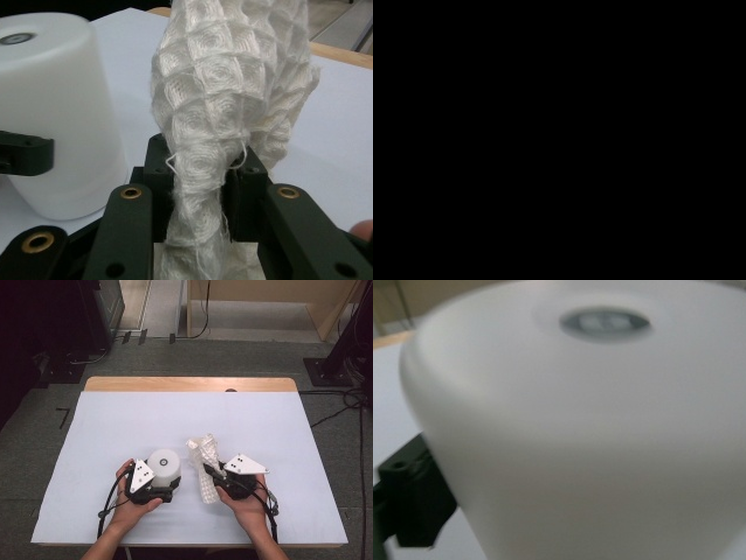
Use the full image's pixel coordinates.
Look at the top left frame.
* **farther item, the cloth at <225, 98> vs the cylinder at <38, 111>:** cylinder
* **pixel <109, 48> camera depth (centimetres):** 40.9
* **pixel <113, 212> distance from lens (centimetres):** 6.3
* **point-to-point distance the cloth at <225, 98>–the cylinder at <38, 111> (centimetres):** 10.9
